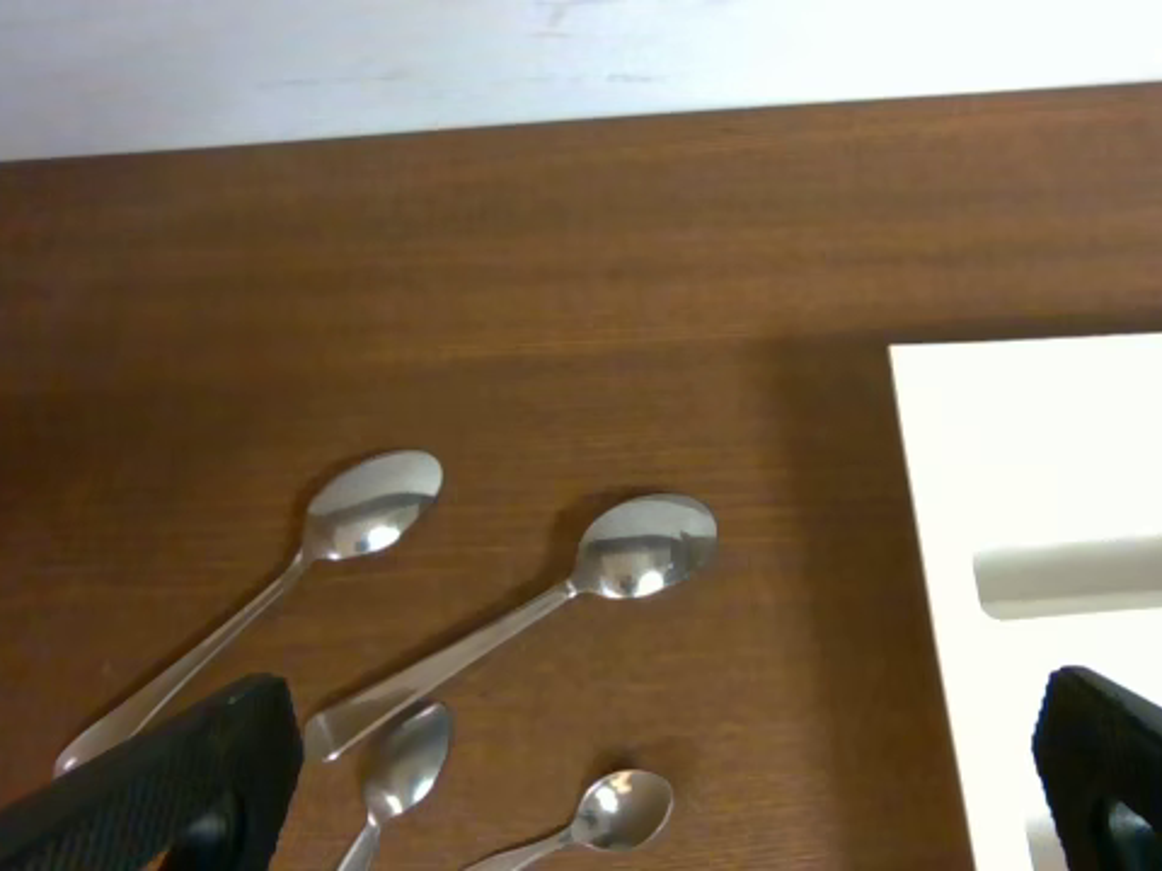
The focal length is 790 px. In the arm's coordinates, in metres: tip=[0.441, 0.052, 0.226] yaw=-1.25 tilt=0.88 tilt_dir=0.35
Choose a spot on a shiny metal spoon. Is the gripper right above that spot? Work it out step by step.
Shiny metal spoon: pixel (371, 504)
Where the gripper would land: (684, 766)
Offset right in the image ≈ -0.137 m
Offset up in the image ≈ 0.104 m
Image right, in the arm's axes = (cos(yaw), sin(yaw)) = (cos(-1.25), sin(-1.25)) = (0.315, -0.949)
Image up, in the arm's axes = (-sin(yaw), cos(yaw)) = (0.949, 0.315)
Move = offset right * image right + offset up * image up = -0.137 * (0.315, -0.949) + 0.104 * (0.949, 0.315) = (0.056, 0.163) m
Target = tip + move = (0.441, 0.052) + (0.056, 0.163) = (0.497, 0.215) m
Distance to move = sqrt(0.056^2 + 0.163^2) = 0.172 m
Lined up (within 0.02 m)? 0.172 >= 0.02, so no
